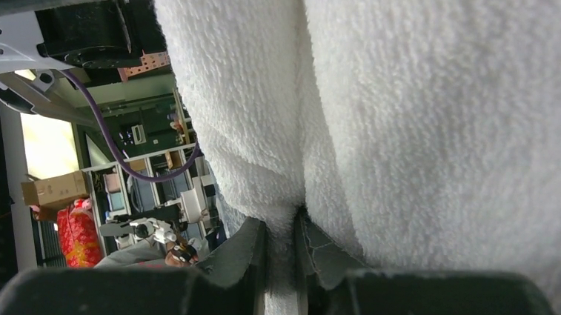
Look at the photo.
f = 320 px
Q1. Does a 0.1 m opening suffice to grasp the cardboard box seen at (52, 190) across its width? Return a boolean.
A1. False

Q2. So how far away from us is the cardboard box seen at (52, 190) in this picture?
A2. 2.94 m.

